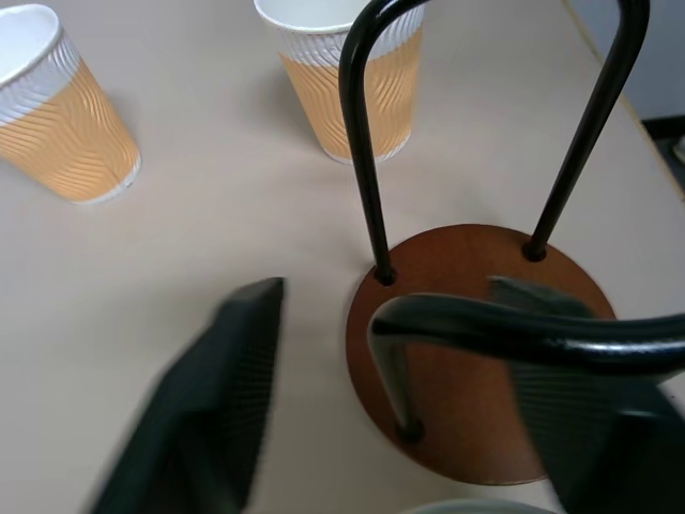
From the viewpoint of this photo, pixel x=533, y=256 is 7.1 in away.
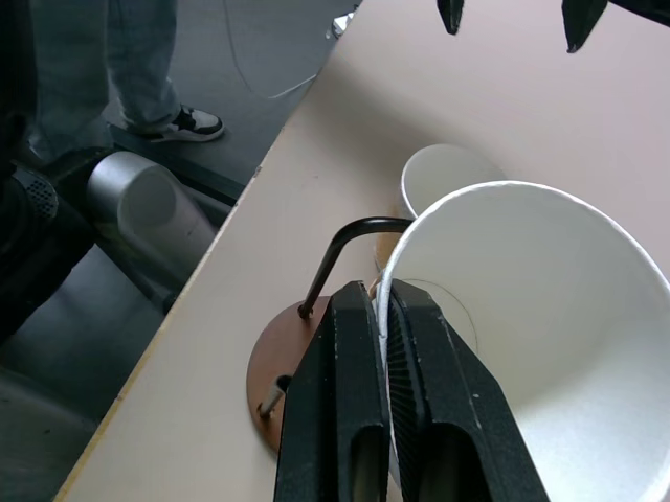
From the viewpoint of this photo, pixel x=438, y=71 is 16.8 in away.
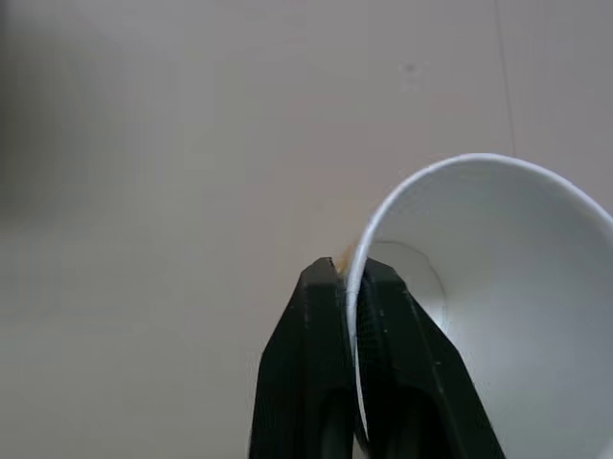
From the viewpoint of this photo, pixel x=503, y=274 is 4.7 in away.
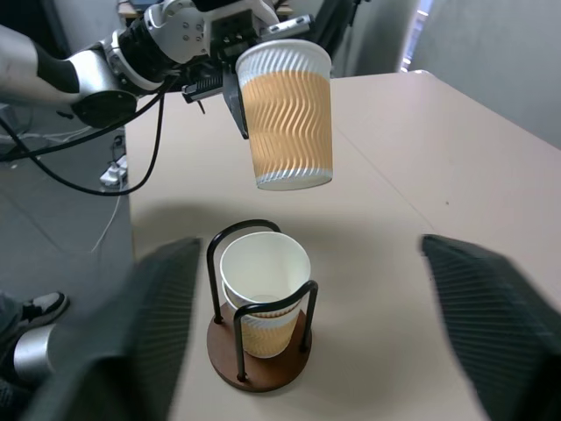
From the viewpoint of this photo, pixel x=304, y=274 is 10.7 in away.
